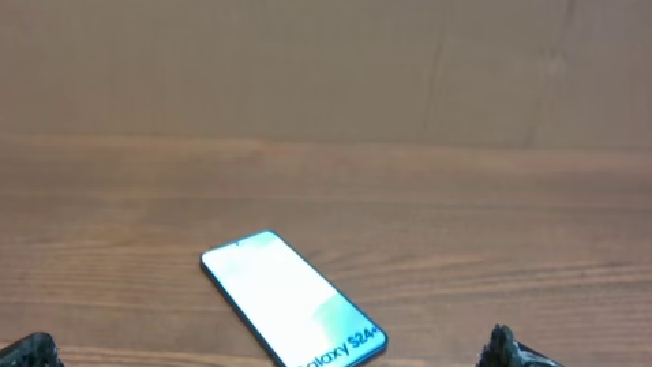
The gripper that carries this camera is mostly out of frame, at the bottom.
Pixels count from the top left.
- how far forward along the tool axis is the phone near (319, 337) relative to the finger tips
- 16.4 centimeters.
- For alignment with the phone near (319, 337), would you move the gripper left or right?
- right
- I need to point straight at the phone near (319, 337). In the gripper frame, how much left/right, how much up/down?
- Right 3.0 centimeters, down 14.8 centimeters.
